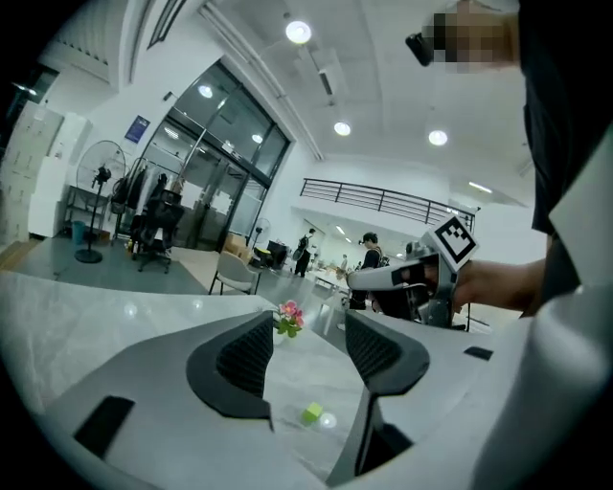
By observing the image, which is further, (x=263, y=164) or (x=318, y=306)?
(x=263, y=164)

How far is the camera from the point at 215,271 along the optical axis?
248.0cm

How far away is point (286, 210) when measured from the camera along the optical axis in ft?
17.866

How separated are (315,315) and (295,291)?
0.991 metres

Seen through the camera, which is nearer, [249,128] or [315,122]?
[249,128]

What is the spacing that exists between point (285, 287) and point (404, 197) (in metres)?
4.550

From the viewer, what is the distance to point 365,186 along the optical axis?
4686 millimetres

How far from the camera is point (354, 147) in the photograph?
4.981 metres

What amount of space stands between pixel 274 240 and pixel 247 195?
191.2 cm

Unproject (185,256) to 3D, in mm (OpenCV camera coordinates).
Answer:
(-2628, 283, 2459)

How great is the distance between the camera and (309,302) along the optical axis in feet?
9.291

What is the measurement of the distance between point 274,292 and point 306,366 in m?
2.506

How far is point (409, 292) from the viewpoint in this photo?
17.4 centimetres

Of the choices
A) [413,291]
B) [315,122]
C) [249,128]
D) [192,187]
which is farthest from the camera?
[315,122]

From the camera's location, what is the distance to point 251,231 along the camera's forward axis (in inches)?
181.36

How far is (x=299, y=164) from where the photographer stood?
5259mm

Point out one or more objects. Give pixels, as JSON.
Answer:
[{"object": "green block", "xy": [313, 413]}]

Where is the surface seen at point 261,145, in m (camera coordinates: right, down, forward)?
(-1.576, -3.045, 3.923)
